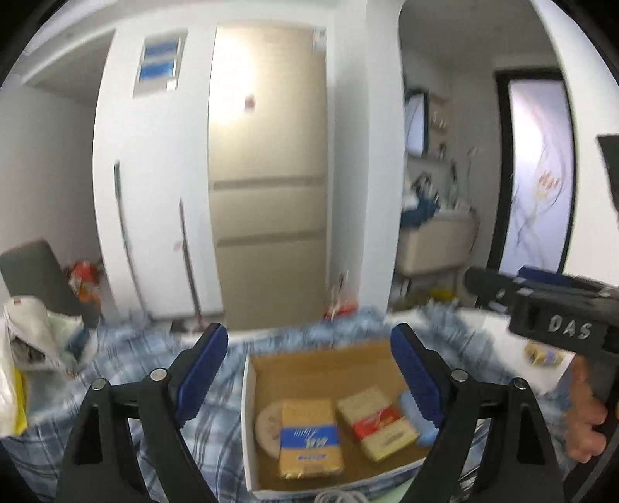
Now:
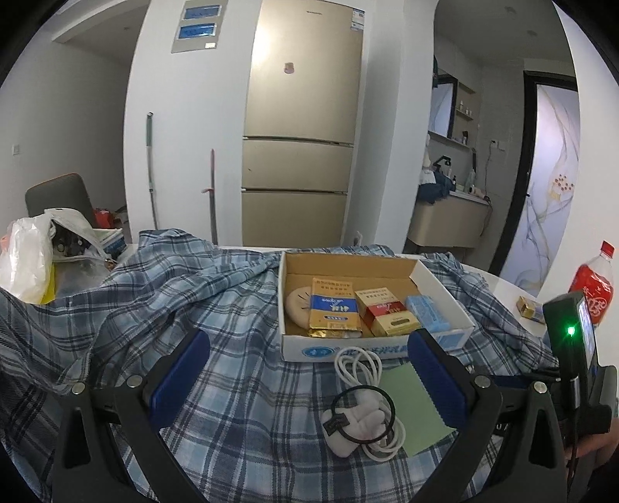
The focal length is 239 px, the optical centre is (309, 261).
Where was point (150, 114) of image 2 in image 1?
[117, 164]
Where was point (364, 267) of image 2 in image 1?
[347, 358]
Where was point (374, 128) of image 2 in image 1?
[348, 157]
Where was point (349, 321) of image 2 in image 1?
[328, 459]
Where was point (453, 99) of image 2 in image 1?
[425, 111]
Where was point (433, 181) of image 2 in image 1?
[415, 204]
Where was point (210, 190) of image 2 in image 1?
[182, 243]
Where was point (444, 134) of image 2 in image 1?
[420, 150]
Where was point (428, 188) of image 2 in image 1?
[411, 215]
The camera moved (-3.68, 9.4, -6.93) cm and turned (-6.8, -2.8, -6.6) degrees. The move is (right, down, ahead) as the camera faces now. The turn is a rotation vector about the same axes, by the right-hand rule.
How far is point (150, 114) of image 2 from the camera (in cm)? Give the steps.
Match in image 1: (117, 164)
Lens distortion: too large to triangulate
Depth ≈ 108.8 cm
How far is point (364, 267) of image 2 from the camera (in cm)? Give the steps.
Match in image 1: (347, 358)
Lens distortion: too large to triangulate
Depth ≈ 39.1 cm
